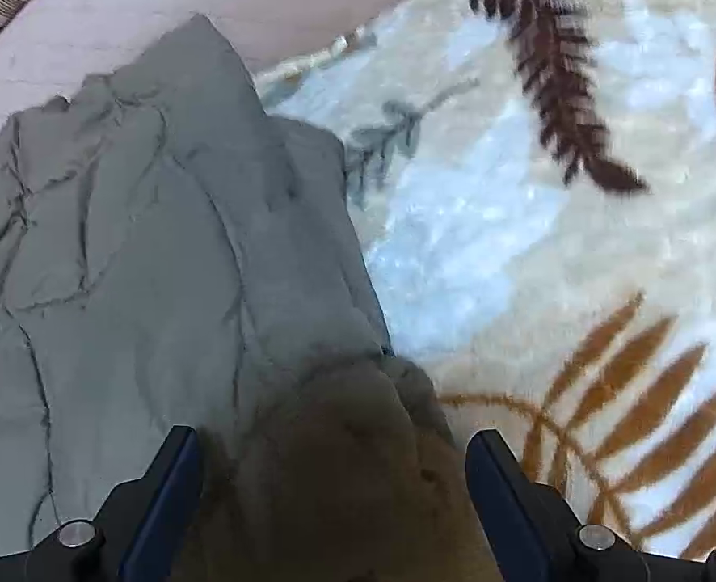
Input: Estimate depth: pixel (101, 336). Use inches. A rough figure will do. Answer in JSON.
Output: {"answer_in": 6}
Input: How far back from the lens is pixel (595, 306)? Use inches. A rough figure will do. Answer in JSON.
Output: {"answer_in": 6}
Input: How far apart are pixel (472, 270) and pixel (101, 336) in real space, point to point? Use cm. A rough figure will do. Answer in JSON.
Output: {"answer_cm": 14}
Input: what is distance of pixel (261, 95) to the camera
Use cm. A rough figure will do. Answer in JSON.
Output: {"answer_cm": 37}
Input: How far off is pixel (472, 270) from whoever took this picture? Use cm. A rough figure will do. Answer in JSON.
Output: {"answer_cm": 19}
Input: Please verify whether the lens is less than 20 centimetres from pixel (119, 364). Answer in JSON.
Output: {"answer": true}
